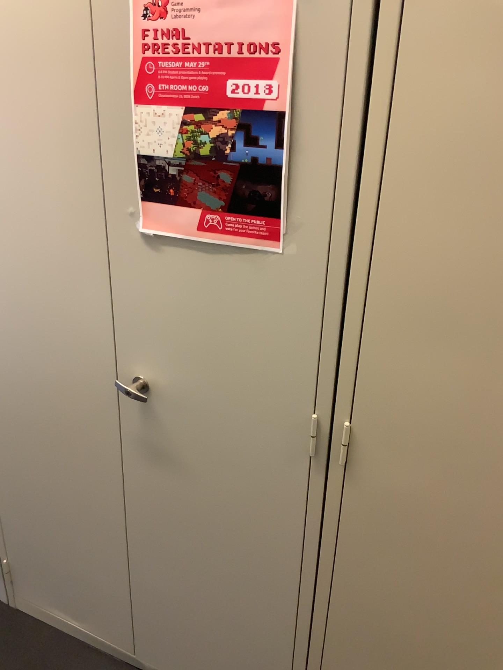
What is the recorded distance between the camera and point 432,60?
78 cm

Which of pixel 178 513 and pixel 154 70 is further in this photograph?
pixel 178 513

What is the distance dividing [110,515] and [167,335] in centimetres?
58

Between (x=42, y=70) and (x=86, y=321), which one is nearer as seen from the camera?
(x=42, y=70)

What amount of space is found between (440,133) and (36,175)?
0.80 meters

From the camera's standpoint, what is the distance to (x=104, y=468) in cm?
138

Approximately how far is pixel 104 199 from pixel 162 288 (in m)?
0.21

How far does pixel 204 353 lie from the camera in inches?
44.3

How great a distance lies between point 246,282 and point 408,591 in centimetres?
68

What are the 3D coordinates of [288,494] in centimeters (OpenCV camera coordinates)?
(8, 35, 115)

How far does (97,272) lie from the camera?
1.18 metres

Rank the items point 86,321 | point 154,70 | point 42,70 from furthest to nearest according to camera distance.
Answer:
1. point 86,321
2. point 42,70
3. point 154,70

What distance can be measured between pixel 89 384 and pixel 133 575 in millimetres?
555

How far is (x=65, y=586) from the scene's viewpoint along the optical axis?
1.65 meters

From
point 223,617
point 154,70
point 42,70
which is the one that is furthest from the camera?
point 223,617

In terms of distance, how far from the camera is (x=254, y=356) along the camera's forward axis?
107 cm

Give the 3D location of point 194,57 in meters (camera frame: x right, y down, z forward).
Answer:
(-0.09, -0.44, 0.92)

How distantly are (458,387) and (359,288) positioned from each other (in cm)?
23

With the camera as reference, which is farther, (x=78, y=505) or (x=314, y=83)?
(x=78, y=505)

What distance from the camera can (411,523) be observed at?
1044 mm

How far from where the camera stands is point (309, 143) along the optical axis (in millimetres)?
891

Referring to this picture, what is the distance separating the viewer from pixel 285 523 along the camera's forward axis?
1182 millimetres

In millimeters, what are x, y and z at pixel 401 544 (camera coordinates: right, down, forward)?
(288, 415, 1069)
